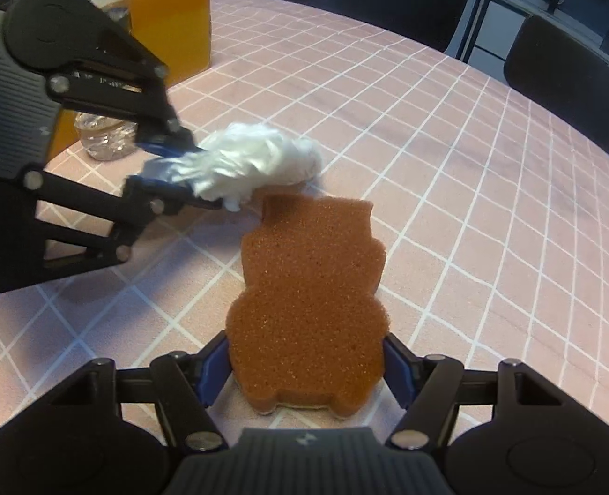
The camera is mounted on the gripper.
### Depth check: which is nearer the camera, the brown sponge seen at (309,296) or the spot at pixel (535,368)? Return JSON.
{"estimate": "brown sponge seen at (309,296)"}

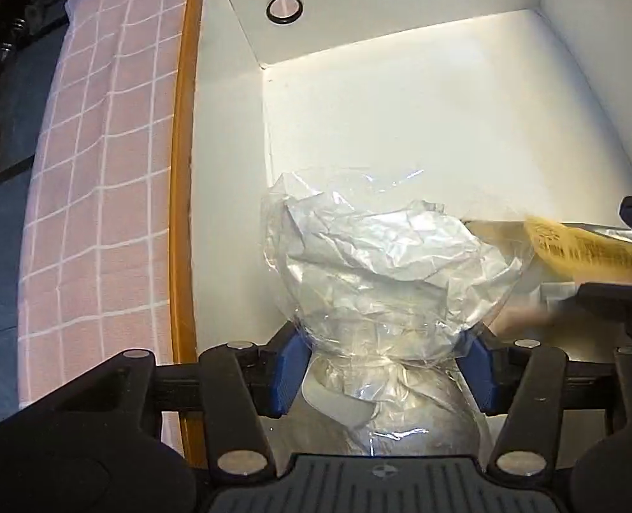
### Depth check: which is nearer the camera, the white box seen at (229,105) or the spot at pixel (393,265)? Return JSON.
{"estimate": "spot at pixel (393,265)"}

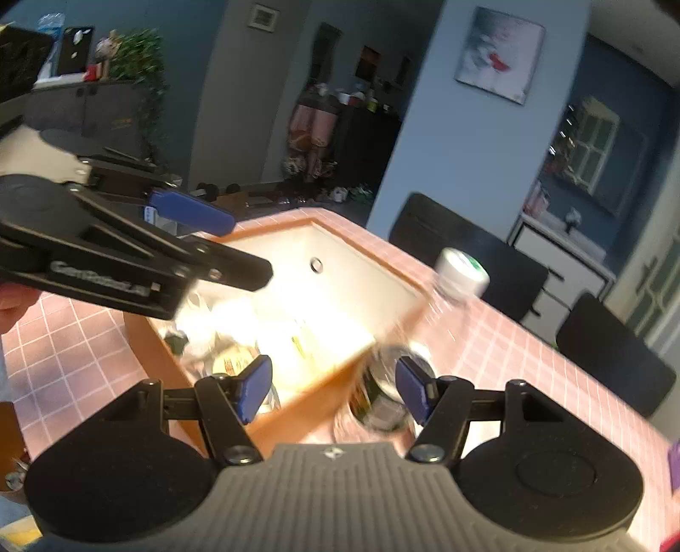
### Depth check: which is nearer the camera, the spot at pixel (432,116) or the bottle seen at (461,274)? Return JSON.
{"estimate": "bottle seen at (461,274)"}

